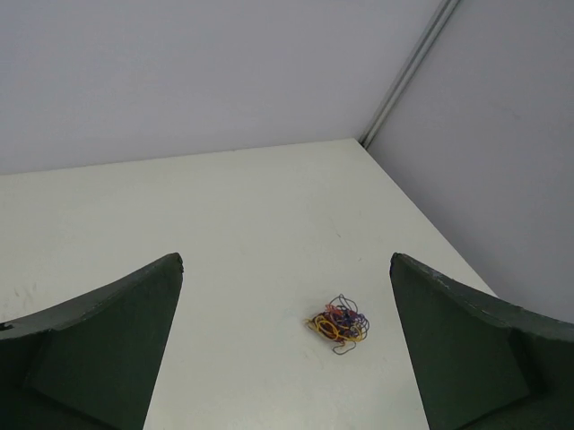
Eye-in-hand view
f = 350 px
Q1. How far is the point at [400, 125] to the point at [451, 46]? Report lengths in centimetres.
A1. It's about 22.1cm.

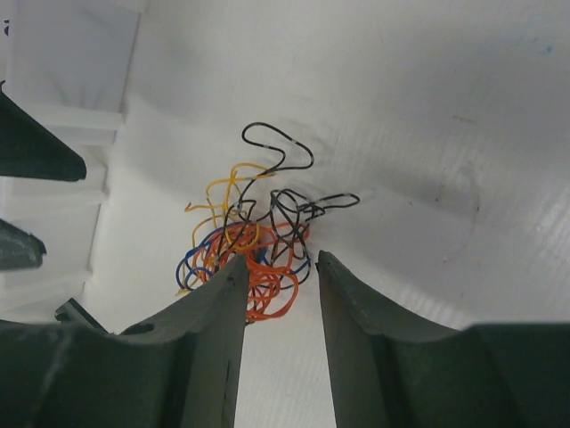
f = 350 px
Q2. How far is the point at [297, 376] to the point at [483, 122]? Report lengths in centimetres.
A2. It's about 17.9cm.

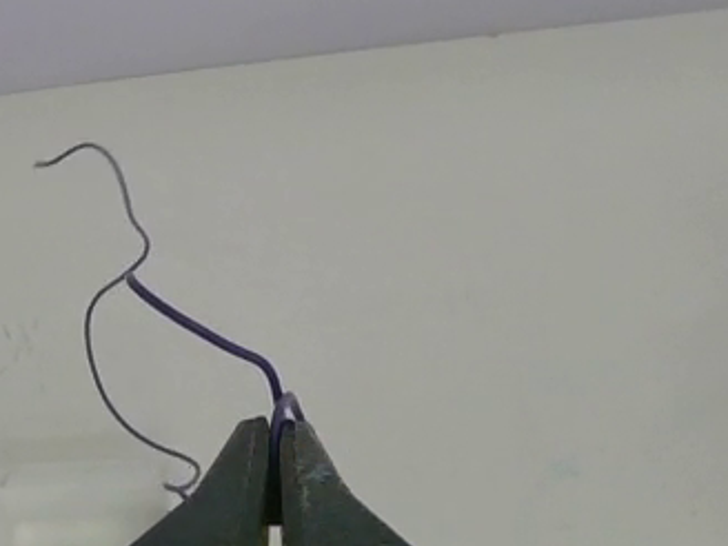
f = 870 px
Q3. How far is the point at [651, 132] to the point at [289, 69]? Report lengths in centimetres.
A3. It's about 30.2cm.

